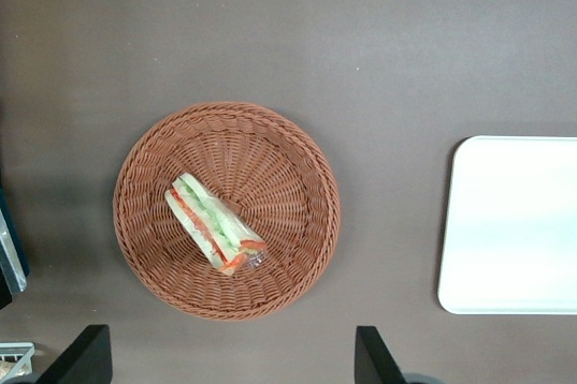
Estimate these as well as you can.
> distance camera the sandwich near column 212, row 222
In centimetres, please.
Approximately 50.3 centimetres.
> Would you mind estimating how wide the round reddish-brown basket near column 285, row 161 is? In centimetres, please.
Approximately 29.2 centimetres.
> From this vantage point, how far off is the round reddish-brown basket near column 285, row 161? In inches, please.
Approximately 22.3 inches.
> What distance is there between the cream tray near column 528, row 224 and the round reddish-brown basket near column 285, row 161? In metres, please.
Approximately 0.365 metres.
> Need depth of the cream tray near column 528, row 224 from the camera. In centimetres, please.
Approximately 59.9 centimetres.
